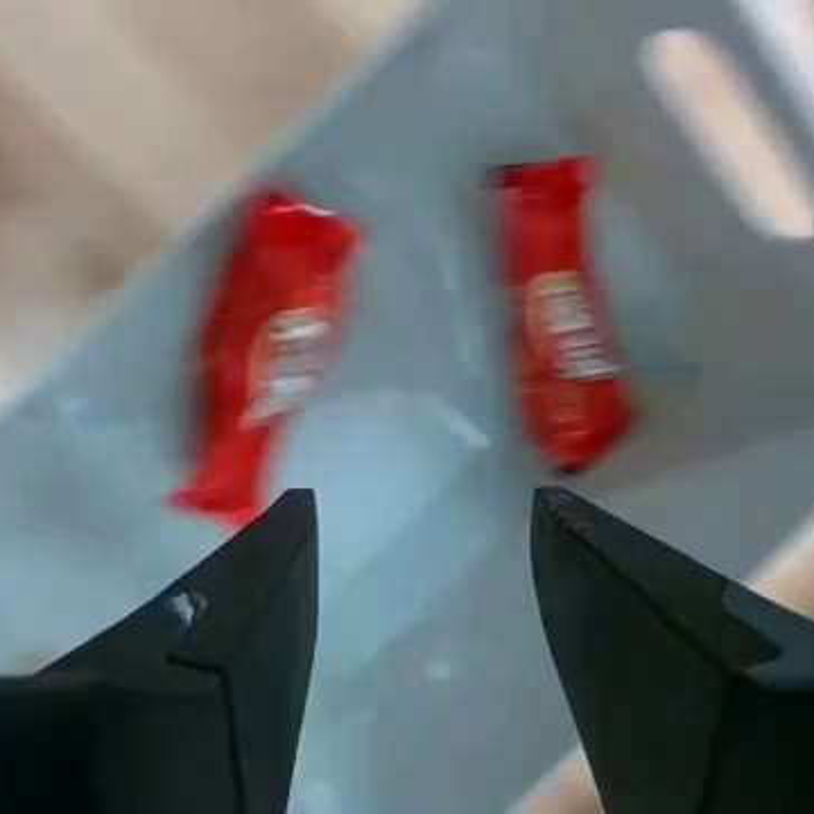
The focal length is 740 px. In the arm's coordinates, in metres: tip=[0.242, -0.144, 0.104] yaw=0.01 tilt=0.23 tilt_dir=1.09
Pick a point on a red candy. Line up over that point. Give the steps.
Red candy: pixel (274, 317)
Where the gripper would land: (373, 408)
Offset right in the image ≈ -0.027 m
Offset up in the image ≈ 0.027 m
Image right, in the arm's axes = (cos(yaw), sin(yaw)) = (cos(0.01), sin(0.01)) = (1.000, 0.010)
Image up, in the arm's axes = (-sin(yaw), cos(yaw)) = (-0.010, 1.000)
Move = offset right × image right + offset up × image up = -0.027 × (1.000, 0.010) + 0.027 × (-0.010, 1.000) = (-0.027, 0.027) m
New position = tip + move = (0.242, -0.144) + (-0.027, 0.027) = (0.215, -0.117) m
Distance to move = √((-0.027)² + 0.027²) = 0.038 m
Lined up before moving (within 0.02 m)? 0.038 ≥ 0.02, so no
